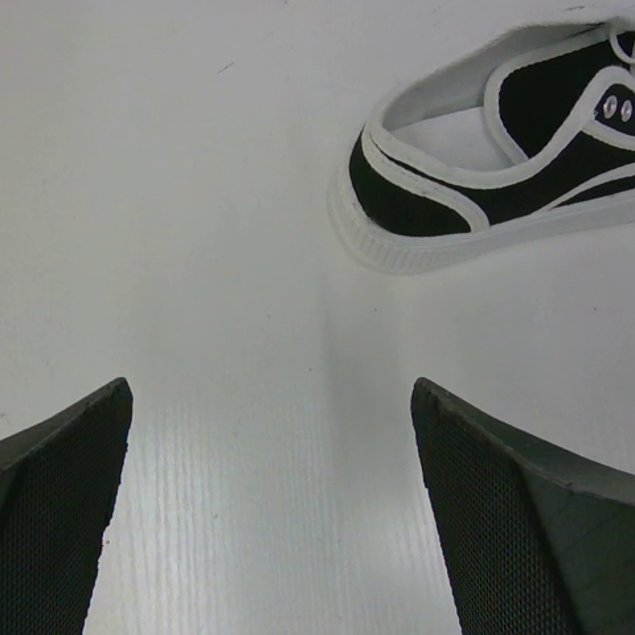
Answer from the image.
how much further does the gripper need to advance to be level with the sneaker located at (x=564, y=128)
about 113 mm
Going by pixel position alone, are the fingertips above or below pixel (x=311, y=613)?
above
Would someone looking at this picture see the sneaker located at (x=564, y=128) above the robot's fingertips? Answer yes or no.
yes
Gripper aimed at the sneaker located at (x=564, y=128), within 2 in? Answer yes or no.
no
